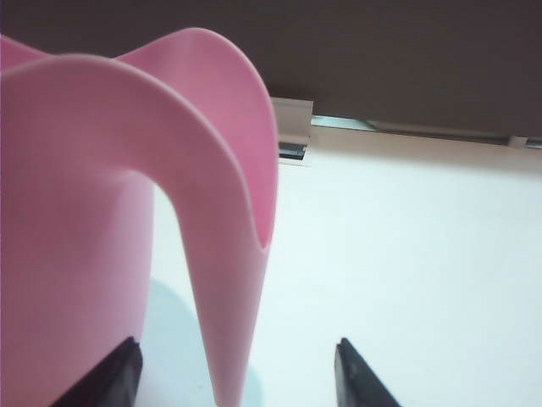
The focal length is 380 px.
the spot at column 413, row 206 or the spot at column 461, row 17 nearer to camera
the spot at column 413, row 206

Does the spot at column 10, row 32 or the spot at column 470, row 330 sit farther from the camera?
the spot at column 10, row 32

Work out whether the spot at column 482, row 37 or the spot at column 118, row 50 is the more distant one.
the spot at column 118, row 50

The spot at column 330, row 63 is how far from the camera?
approximately 58.9 centimetres

